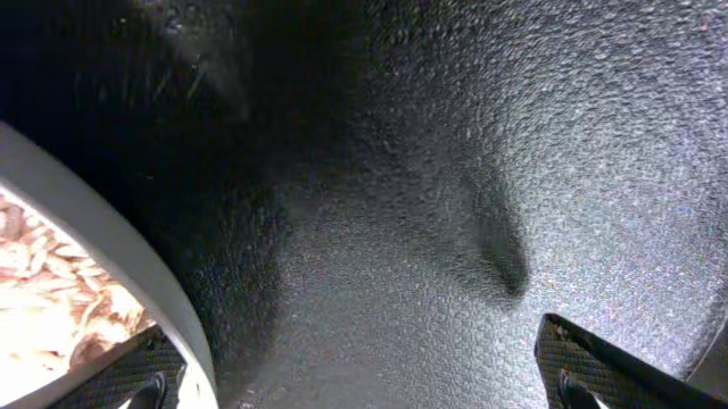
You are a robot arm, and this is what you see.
Operator: If someone blew on the white plate at column 125, row 261 from the side facing away from the middle of the photo, which way would it drift in the image, left or right?
Robot: Right
Operator: If the camera rolled a half turn around its lens axis, which side of the image would the white plate at column 125, row 261 be on, right or left?
Robot: Right
